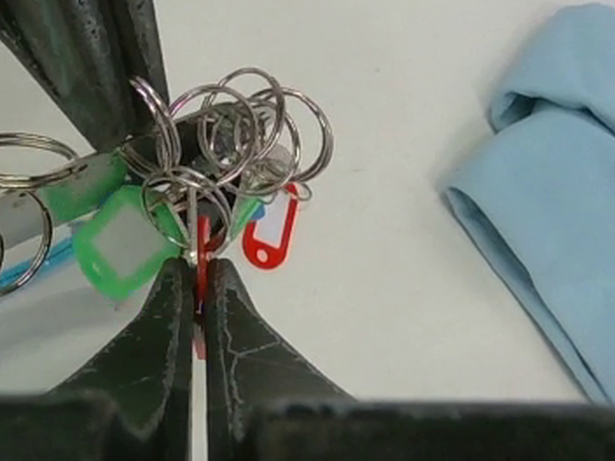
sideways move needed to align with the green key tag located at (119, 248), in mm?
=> left by 18 mm
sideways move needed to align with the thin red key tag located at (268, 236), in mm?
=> right by 28 mm
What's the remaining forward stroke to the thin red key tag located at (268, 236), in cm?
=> 10.0 cm
